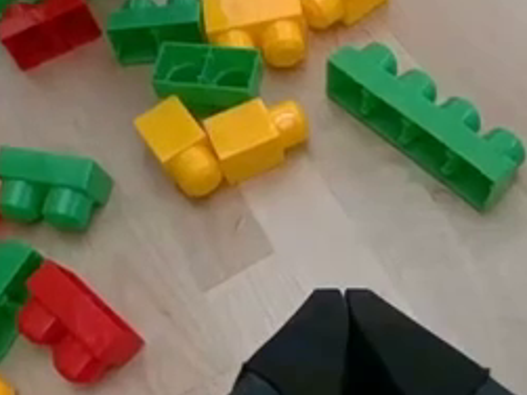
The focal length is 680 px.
- Wiping the photo from its left edge toward its right edge, which gets reached sooner, the small green block at (206,74) or the red block at (72,324)?
- the red block
- To slide the red block at (72,324) away from the small green block at (206,74), which way do I push it, right or left, from the camera's view?
- left
